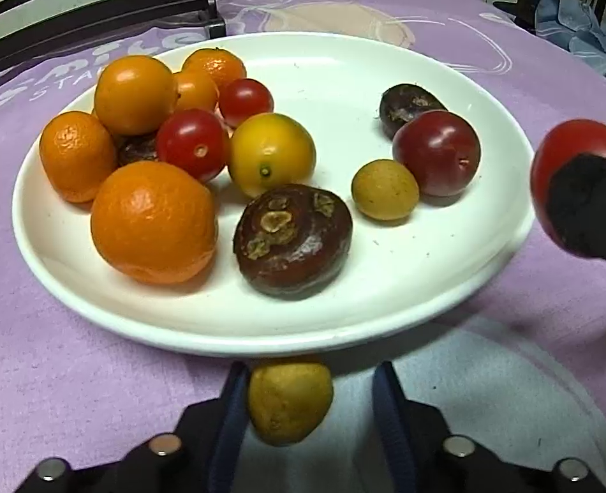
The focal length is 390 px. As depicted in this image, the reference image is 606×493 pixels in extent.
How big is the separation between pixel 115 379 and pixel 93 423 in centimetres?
1.8

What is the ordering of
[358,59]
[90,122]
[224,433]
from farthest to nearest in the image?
[358,59]
[90,122]
[224,433]

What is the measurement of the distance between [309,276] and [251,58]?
0.676 ft

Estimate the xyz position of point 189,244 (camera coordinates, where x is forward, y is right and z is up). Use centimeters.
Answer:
(12.3, -3.7, 0.1)

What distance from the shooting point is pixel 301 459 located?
0.107 m

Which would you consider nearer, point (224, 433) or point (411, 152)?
point (224, 433)

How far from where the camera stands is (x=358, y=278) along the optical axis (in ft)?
0.472

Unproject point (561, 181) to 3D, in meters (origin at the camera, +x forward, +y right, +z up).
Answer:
(0.061, 0.048, 0.013)

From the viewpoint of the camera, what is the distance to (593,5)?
944 mm

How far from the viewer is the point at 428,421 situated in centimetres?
8.6

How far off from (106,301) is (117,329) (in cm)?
1.8

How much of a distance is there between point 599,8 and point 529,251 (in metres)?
1.556

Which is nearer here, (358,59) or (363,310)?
(363,310)

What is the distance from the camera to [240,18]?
39.6 centimetres

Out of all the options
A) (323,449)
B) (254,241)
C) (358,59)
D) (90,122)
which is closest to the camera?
(323,449)

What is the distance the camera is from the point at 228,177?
0.186 meters

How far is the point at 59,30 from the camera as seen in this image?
331mm

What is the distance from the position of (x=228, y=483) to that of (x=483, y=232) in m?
0.129

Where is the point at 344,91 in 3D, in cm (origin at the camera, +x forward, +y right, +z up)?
(24.9, 2.8, 10.4)

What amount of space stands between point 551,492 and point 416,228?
12.0 cm

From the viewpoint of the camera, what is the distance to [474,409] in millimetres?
118

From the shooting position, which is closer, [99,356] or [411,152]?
[99,356]

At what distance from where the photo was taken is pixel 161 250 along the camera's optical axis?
11.9cm
